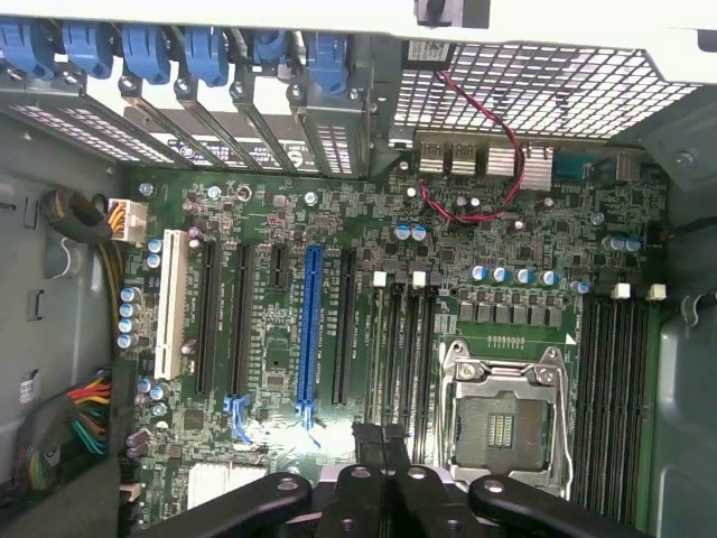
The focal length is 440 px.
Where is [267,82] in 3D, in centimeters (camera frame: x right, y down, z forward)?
(-3.2, -6.8, 15.6)

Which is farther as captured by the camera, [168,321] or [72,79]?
[168,321]

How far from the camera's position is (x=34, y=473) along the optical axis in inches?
7.70

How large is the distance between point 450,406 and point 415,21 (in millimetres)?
207

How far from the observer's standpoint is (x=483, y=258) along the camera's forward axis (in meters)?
0.262

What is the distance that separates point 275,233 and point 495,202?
0.436 ft

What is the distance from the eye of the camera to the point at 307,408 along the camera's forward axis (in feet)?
0.818

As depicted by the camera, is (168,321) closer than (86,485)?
No

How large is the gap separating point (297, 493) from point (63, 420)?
0.596 ft

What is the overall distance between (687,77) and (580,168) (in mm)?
134

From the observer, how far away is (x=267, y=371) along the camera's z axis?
0.865ft

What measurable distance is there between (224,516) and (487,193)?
0.227 m

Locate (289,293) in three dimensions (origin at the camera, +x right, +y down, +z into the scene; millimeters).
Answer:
(-41, 11, 264)

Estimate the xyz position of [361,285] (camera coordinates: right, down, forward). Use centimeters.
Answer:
(0.2, 0.7, 26.3)

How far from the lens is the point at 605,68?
0.152 meters

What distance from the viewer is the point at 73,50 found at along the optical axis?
0.474ft

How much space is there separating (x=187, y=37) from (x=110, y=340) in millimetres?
194

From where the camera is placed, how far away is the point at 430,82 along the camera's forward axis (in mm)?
171

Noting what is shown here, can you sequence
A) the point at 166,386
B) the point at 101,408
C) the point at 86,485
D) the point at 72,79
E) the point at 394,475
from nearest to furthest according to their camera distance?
the point at 394,475, the point at 72,79, the point at 86,485, the point at 101,408, the point at 166,386

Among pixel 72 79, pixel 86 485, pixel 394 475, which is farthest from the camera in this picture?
pixel 86 485

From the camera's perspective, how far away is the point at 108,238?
0.739ft

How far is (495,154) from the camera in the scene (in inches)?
9.23

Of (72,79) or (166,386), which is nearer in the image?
(72,79)
